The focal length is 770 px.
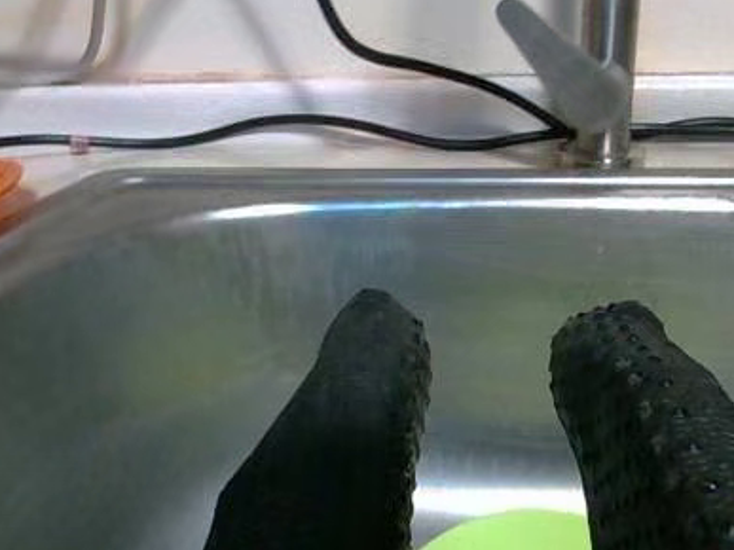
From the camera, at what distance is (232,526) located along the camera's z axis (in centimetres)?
6.6

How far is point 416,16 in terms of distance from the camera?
426 millimetres

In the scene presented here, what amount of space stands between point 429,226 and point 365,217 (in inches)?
1.23

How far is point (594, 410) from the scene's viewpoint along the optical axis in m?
0.09

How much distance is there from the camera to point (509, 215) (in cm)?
35.4

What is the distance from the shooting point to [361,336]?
0.09 meters

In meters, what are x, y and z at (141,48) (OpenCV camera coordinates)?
(-0.134, -0.137, 0.470)

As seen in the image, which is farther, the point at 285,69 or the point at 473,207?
the point at 285,69

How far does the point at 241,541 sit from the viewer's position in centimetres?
6.4

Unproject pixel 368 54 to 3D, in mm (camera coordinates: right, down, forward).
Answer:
(2, -106, 363)

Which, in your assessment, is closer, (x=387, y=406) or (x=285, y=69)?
(x=387, y=406)

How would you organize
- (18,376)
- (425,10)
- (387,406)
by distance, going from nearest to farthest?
(387,406) < (18,376) < (425,10)

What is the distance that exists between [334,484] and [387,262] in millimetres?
305

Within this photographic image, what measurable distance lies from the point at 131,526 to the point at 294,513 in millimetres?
322

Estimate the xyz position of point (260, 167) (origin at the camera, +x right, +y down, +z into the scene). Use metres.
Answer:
(-0.053, -0.056, 0.399)

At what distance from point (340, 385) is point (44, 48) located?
0.47 meters

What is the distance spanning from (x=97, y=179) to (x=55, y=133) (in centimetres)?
10.0

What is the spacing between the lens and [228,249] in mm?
363

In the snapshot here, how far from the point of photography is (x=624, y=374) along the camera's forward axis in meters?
0.08

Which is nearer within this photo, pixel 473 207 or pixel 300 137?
pixel 473 207

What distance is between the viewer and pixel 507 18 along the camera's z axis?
0.33m

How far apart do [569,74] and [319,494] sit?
0.30 meters

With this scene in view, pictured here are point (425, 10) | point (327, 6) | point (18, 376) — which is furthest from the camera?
point (425, 10)
